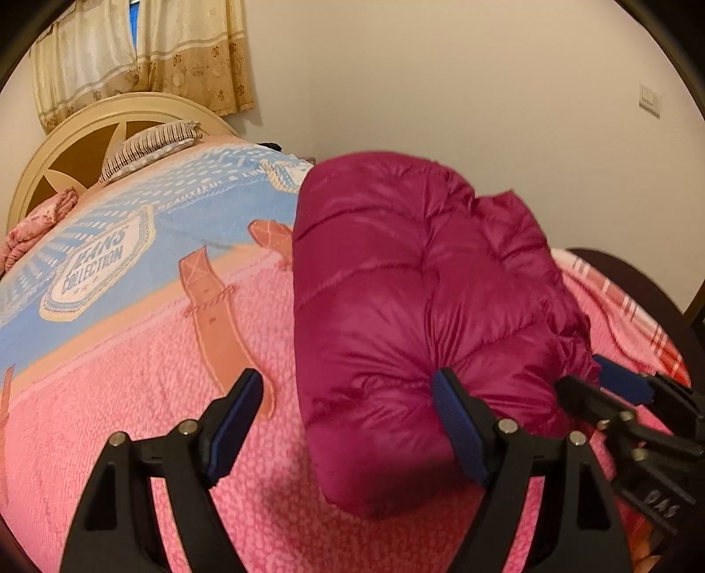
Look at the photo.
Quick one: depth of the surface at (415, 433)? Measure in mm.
approx. 101 mm
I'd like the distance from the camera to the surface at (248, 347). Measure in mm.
approx. 206 mm
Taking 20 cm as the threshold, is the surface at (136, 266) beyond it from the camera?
yes
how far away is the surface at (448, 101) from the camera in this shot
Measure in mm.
approx. 866 mm
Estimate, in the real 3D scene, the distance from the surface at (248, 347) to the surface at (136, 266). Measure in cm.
approx. 26.4 cm
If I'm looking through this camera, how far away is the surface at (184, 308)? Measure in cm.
approx. 24.1 cm
